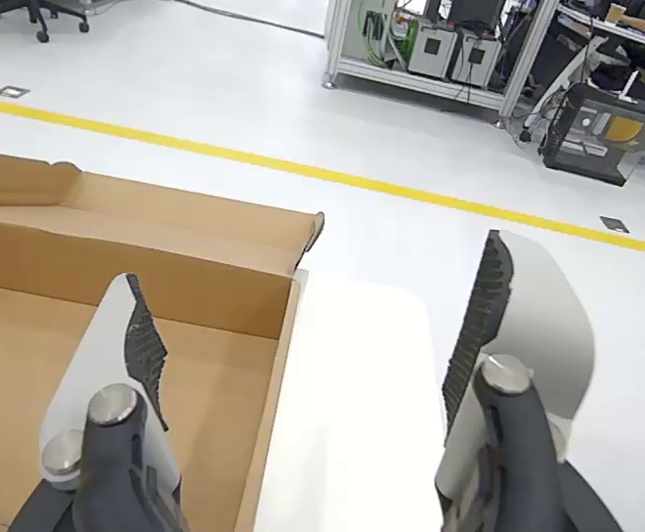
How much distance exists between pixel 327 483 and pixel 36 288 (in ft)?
0.947

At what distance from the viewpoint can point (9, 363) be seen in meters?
0.348

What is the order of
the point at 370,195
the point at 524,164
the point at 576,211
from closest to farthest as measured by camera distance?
the point at 370,195, the point at 576,211, the point at 524,164

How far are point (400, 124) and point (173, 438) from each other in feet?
8.408

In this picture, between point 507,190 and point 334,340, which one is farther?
point 507,190

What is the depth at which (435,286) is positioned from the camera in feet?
5.429

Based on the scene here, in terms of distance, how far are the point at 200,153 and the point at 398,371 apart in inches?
73.21

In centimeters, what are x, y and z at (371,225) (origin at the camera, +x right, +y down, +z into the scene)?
(16.7, -15.6, 186.5)

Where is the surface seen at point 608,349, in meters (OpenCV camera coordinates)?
(0.966, 0.292, 1.550)

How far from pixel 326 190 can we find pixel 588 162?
5.703ft

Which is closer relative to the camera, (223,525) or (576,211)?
(223,525)

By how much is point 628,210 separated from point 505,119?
1051 millimetres

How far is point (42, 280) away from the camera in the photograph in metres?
0.394

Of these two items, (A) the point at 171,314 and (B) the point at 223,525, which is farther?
(A) the point at 171,314

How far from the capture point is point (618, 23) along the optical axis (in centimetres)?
243.7

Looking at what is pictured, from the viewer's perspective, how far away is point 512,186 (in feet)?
7.747

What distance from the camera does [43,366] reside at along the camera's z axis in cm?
35.1

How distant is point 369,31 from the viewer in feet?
9.260

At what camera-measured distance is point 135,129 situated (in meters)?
2.117

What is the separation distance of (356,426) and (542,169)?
260.6 cm

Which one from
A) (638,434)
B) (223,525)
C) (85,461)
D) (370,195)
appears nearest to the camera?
(85,461)

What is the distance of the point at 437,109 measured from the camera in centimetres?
299.1

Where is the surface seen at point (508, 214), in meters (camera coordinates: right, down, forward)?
(0.829, -0.232, 2.125)
